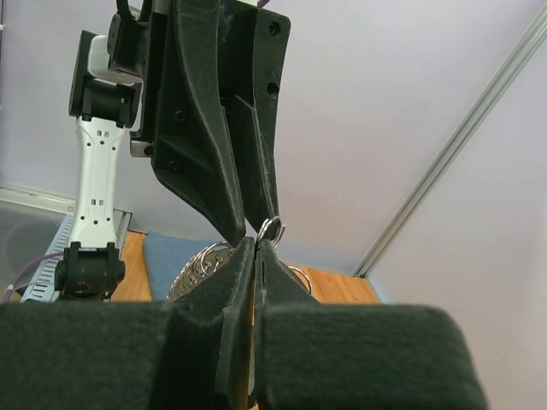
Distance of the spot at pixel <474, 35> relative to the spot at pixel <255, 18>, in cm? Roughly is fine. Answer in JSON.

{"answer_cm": 80}

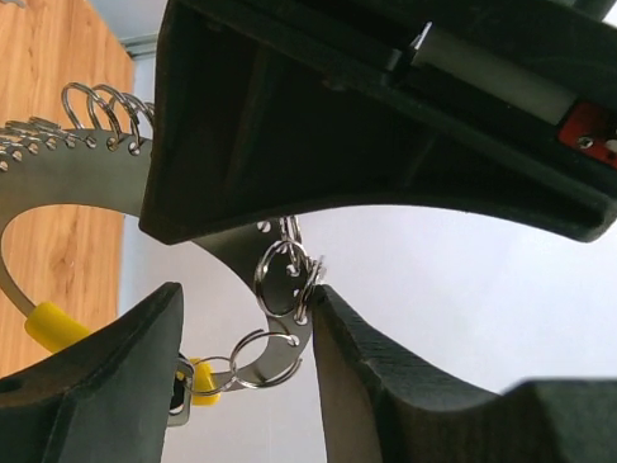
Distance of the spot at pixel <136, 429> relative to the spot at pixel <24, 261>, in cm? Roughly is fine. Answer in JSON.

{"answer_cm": 54}

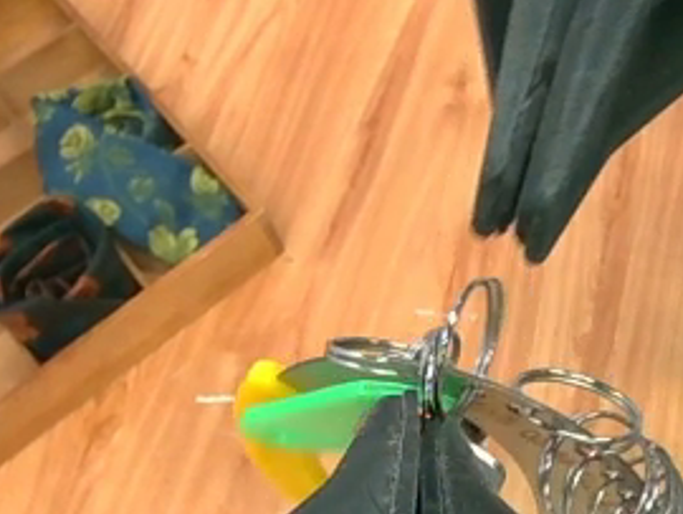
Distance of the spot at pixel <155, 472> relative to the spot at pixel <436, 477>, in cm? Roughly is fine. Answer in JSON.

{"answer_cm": 54}

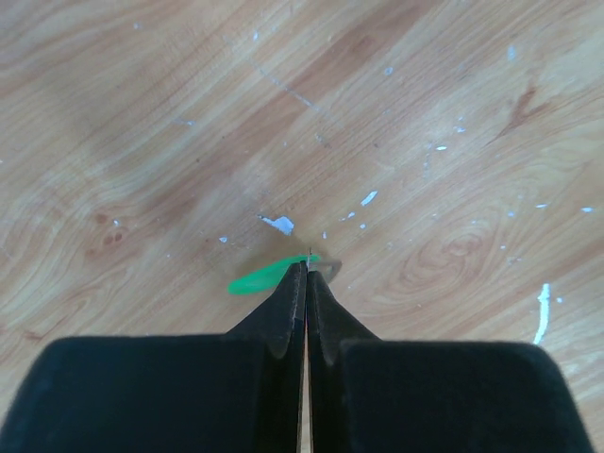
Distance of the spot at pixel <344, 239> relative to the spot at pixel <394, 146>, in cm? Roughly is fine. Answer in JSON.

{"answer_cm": 5}

